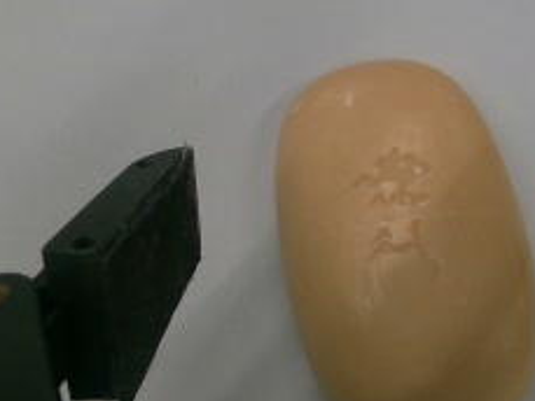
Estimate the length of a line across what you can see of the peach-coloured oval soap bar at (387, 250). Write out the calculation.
True span: about 5.6 cm
Endpoints: (287, 268), (521, 227)
Span in pixels = sqrt((521 - 287)^2 + (268 - 227)^2) = 238 px
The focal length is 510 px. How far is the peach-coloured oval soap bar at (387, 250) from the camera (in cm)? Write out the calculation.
Distance from the camera = focal length * true span / span in pixels = 510 * 5.6 / 238 = 12.0 cm
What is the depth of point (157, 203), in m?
0.081
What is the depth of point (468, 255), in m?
0.112
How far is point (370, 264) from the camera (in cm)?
11.2
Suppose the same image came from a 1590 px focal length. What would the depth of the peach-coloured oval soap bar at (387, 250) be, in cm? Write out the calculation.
Distance from the camera = focal length * true span / span in pixels = 1590 * 5.6 / 238 = 37.4 cm
